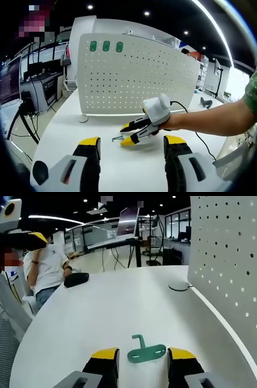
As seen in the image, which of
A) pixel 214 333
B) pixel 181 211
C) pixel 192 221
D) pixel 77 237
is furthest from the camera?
pixel 77 237

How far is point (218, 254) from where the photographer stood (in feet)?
0.419

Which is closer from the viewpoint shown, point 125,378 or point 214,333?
point 125,378

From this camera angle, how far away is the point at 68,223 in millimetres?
4519

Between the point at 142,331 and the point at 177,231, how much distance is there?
5.540m

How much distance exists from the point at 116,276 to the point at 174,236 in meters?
5.420

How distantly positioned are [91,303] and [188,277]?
0.248 metres

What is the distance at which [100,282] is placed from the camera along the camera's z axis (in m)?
0.327

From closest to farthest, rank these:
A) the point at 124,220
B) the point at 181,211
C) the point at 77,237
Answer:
the point at 124,220
the point at 181,211
the point at 77,237

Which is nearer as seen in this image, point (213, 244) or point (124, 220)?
point (213, 244)

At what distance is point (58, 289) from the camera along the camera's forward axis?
1.082ft

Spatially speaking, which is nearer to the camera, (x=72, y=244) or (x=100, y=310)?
(x=100, y=310)

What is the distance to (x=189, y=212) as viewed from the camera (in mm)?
3025

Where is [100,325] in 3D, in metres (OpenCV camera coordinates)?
(-0.048, 0.055, 0.170)

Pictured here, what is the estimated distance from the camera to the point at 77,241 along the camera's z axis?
5270 mm

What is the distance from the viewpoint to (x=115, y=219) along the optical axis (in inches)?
197.92

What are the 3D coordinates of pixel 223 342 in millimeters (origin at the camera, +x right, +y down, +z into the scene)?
(137, 73, 98)

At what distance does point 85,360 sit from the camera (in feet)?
0.372

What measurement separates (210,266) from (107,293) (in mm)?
235

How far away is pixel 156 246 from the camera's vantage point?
428.0 cm

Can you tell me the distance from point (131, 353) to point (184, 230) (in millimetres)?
5226

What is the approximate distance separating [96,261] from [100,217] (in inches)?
119.40

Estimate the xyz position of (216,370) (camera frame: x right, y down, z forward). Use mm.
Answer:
(103, 94, 69)
